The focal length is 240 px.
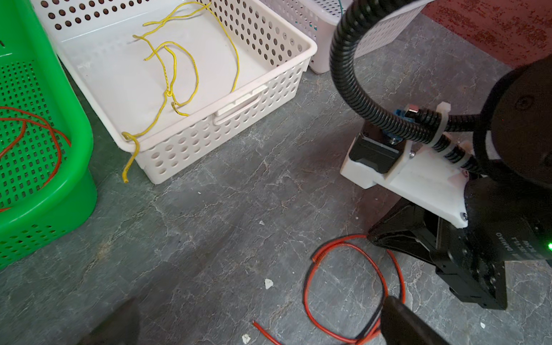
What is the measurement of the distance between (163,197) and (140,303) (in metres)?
0.102

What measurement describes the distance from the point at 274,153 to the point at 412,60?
0.338m

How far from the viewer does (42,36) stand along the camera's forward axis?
0.748ft

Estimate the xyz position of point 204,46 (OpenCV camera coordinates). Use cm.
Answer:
(-12.2, -19.9, 40.2)

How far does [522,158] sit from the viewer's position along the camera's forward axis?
0.370 feet

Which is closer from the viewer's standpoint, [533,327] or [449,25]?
[533,327]

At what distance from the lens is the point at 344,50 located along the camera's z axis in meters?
0.109

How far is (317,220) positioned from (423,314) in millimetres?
131

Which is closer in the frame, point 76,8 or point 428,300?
point 428,300

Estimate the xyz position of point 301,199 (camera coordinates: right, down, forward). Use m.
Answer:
(0.029, 0.030, 0.293)

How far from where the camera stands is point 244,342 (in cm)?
21.6

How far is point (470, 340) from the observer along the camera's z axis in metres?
0.246

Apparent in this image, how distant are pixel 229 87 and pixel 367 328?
0.331 metres

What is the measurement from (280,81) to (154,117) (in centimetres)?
17.4

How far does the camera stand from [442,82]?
0.444 m

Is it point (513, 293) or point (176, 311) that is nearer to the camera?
point (176, 311)

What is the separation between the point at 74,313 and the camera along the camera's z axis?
0.206 m

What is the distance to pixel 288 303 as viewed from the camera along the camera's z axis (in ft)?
0.776

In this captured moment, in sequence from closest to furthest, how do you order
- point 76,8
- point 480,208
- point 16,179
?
1. point 480,208
2. point 16,179
3. point 76,8

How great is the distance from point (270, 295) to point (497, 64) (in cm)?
58.9

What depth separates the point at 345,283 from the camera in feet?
0.833

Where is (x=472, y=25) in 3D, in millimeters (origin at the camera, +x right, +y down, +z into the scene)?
(434, -307, 569)

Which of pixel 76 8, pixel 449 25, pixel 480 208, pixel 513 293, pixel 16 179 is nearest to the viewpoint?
pixel 480 208
